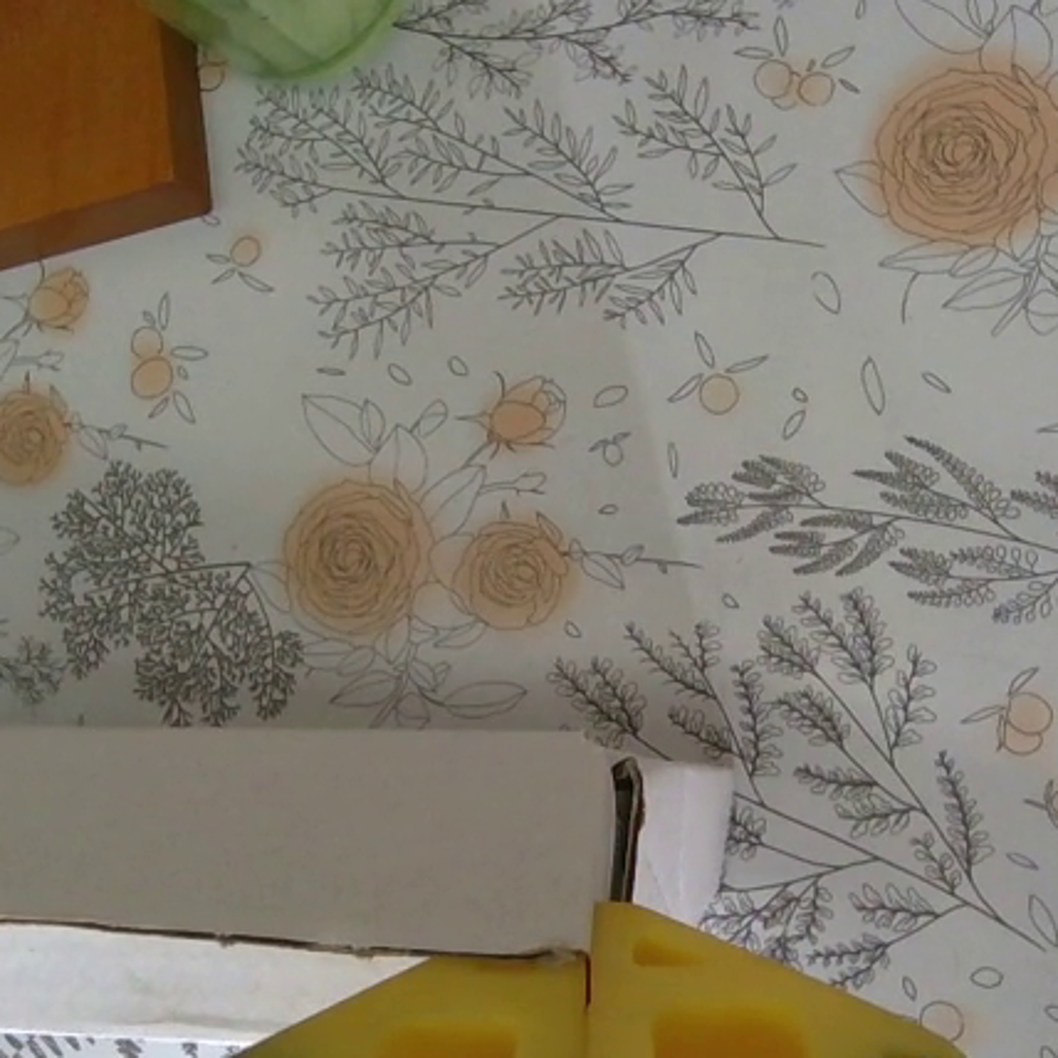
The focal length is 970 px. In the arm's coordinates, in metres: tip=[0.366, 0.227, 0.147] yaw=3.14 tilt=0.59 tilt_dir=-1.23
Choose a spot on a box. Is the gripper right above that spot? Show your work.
Box: pixel (156, 883)
Spot straight below the gripper: (701, 812)
Gap right in the picture ≈ -0.045 m
Gap up in the picture ≈ 0.006 m (as if seen from straight overhead; perspective puts the point's pixel below the landing spot)
Picture right, in the arm's axes = (cos(yaw), sin(yaw)) = (cos(3.14), sin(3.14)) = (-1.000, 0.002)
Picture up, in the arm's axes = (-sin(yaw), cos(yaw)) = (-0.002, -1.000)
Move = gap right × picture right + gap up × picture up = -0.045 × (-1.000, 0.002) + 0.006 × (-0.002, -1.000) = (0.045, -0.006) m
Target = tip + move = (0.366, 0.227) + (0.045, -0.006) = (0.411, 0.221) m
Length of the move = √(0.045² + (-0.006)²) = 0.045 m
Lined up (within 0.02 m)? 0.045 ≥ 0.02, so no
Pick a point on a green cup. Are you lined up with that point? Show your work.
Green cup: pixel (278, 38)
Spot straight below the gripper: (701, 812)
Gap right in the picture ≈ -0.092 m
Gap up in the picture ≈ 0.184 m
Picture right, in the arm's axes = (cos(yaw), sin(yaw)) = (cos(3.14), sin(3.14)) = (-1.000, 0.002)
Picture up, in the arm's axes = (-sin(yaw), cos(yaw)) = (-0.002, -1.000)
Move = gap right × picture right + gap up × picture up = -0.092 × (-1.000, 0.002) + 0.184 × (-0.002, -1.000) = (0.092, -0.184) m
Target = tip + move = (0.366, 0.227) + (0.092, -0.184) = (0.458, 0.043) m
Length of the move = √(0.092² + (-0.184)²) = 0.206 m
Lined up (within 0.02 m)? 0.206 ≥ 0.02, so no
